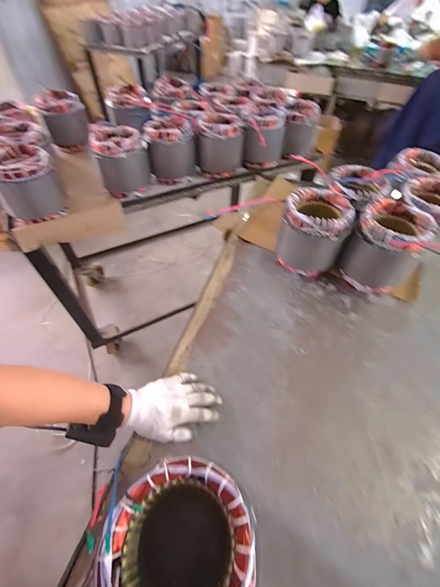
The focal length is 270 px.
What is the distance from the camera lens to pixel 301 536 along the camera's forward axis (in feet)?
1.206

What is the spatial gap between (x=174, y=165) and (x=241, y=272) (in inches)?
20.33

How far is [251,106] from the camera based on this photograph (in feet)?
3.327

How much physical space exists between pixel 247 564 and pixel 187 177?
37.64 inches

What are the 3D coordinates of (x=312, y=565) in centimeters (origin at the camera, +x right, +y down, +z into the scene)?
(12.1, 35.5, 34.9)

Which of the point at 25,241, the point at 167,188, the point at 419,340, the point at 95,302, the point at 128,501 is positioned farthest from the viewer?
the point at 95,302

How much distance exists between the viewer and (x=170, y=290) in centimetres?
183.2

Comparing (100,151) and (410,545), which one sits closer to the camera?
(410,545)

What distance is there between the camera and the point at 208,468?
10.97 inches

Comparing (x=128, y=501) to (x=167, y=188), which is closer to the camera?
(x=128, y=501)

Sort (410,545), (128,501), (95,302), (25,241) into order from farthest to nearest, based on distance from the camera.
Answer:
(95,302)
(25,241)
(410,545)
(128,501)

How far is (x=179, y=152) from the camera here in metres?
0.899

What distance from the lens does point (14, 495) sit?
3.538 feet

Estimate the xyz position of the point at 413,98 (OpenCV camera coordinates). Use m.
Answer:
(1.343, -1.356, 1.860)

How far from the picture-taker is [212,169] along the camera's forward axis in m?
0.974

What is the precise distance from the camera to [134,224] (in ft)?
7.035

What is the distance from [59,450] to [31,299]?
3.206 feet

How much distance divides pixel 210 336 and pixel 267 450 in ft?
0.752

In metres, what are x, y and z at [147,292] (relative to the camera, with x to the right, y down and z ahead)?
(-0.492, -0.005, 1.810)

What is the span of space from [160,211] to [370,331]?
191.8 centimetres

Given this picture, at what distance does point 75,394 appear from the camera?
339mm

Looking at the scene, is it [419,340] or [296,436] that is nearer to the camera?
[296,436]

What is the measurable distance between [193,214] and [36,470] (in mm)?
1891
